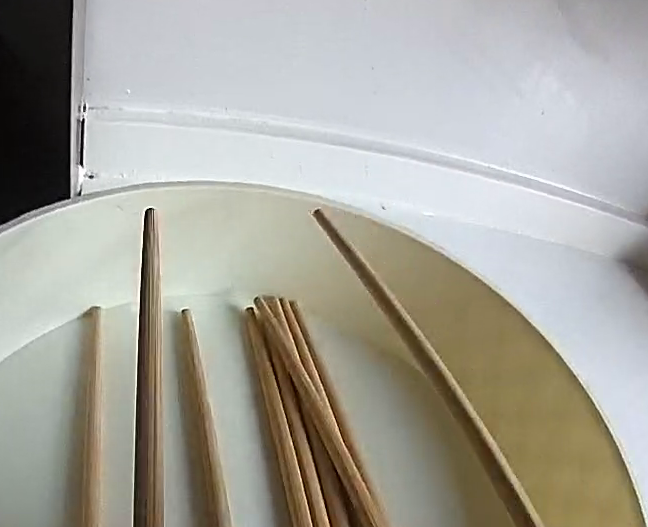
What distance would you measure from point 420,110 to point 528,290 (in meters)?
0.13

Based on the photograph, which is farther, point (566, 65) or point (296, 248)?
point (566, 65)

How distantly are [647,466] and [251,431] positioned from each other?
10.49 inches

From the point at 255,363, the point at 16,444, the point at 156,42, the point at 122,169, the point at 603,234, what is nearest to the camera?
the point at 16,444

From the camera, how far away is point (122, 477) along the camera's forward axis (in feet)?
0.65

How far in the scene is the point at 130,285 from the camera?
0.802 ft

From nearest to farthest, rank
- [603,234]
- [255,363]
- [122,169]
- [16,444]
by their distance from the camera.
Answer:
[16,444], [255,363], [122,169], [603,234]

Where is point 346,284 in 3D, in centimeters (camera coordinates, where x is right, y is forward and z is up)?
(1.0, 26.9, -0.9)

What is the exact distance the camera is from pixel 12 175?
0.820ft

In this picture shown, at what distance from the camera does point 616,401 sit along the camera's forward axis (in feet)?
1.19

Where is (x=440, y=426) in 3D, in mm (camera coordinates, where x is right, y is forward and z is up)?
(53, 262, -68)

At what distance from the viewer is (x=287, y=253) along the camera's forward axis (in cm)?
26.0

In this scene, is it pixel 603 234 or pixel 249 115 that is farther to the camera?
pixel 603 234

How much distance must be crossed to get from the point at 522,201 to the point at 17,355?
1.144 ft

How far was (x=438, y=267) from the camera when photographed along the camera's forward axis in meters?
0.26

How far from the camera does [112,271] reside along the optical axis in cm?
23.4

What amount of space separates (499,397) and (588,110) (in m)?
0.24

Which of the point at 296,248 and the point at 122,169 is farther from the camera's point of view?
the point at 122,169

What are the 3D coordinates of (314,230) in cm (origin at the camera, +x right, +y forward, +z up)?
(-0.4, 25.5, 1.4)

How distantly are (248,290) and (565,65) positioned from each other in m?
0.26

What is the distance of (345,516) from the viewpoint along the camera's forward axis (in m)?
0.21

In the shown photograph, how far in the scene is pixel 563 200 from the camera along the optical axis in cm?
43.5

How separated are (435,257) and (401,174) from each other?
151 mm
